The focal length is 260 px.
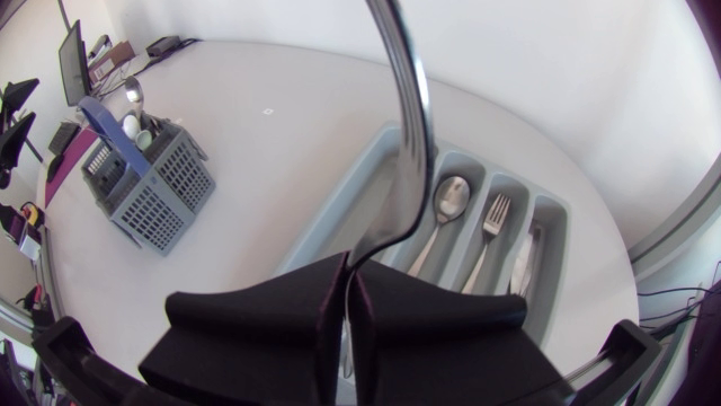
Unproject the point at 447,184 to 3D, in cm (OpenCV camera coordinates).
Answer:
(12.4, -0.7, 31.0)

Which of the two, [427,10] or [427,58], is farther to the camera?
[427,58]

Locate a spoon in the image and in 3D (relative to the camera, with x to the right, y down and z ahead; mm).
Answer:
[452,197], at (129, 10, 305)

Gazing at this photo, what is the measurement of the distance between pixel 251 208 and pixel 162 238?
139 mm

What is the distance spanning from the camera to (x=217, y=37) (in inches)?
30.95

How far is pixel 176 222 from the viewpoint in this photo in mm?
295

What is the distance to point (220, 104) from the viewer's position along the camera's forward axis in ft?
1.63

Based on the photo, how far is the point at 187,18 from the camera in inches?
30.46

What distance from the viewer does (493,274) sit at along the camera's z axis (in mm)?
252

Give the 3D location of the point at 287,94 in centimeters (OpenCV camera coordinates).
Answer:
(-12.8, -19.8, 49.3)

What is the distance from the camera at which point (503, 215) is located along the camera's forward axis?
291 millimetres

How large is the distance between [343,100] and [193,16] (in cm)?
91.0

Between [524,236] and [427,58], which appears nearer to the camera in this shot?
[524,236]

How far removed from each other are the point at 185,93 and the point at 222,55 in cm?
21.3

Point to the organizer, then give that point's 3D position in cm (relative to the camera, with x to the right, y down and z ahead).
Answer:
(334, 209), at (-1.8, 2.1, 28.2)

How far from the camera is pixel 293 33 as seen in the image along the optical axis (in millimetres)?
622

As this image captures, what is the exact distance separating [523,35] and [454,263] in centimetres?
42.5

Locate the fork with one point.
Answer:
(407, 124)

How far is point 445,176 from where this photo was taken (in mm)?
317

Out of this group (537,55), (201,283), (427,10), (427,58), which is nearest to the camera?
(201,283)
